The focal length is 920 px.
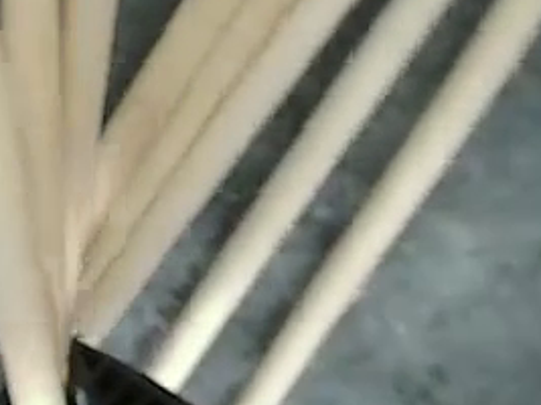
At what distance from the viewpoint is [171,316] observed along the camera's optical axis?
0.437ft

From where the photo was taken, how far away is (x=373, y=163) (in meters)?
0.126

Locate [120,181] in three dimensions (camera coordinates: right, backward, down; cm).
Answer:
(-1.9, -11.9, -0.3)

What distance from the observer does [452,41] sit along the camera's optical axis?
0.390 ft

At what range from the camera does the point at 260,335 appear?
137 mm

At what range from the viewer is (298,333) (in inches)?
5.29

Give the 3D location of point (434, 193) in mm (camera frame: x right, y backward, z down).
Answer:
(21, -125, -1)

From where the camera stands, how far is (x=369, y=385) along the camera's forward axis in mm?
141

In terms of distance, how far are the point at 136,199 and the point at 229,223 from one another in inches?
0.56

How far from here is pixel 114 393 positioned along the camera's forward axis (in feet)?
0.360

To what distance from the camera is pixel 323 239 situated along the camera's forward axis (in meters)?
0.130

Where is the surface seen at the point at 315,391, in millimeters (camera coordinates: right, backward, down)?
(6, -140, 28)

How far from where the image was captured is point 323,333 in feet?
0.441
